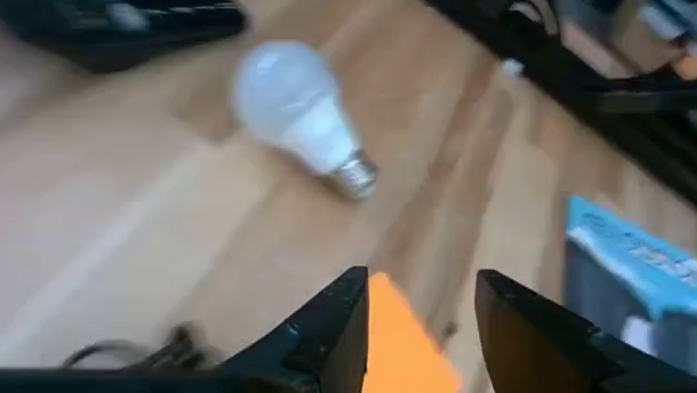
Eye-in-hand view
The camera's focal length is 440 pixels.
Input: From the camera, how far is pixel (88, 107)?
Output: Around 236 mm.
Input: From the camera, how far is pixel (413, 202)?
Output: Around 293 mm.
Input: From the camera, how far is pixel (26, 3)?
Output: Around 217 mm.
Input: From the camera, how far is pixel (585, 48)?
Output: Around 516 mm.
Input: From the camera, how far is pixel (99, 170)?
Output: Around 222 mm.
Input: From the camera, how far is pixel (602, 209)?
Output: Around 369 mm.
